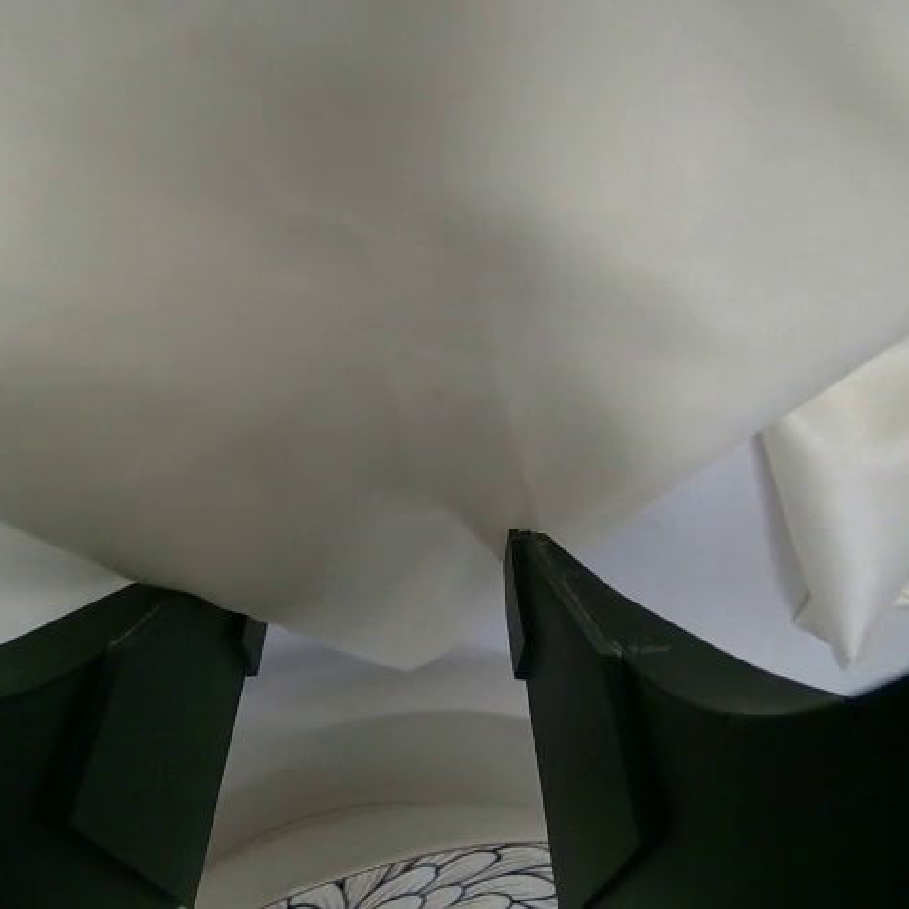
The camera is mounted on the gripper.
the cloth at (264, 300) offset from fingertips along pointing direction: 1.9 cm
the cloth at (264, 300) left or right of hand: left
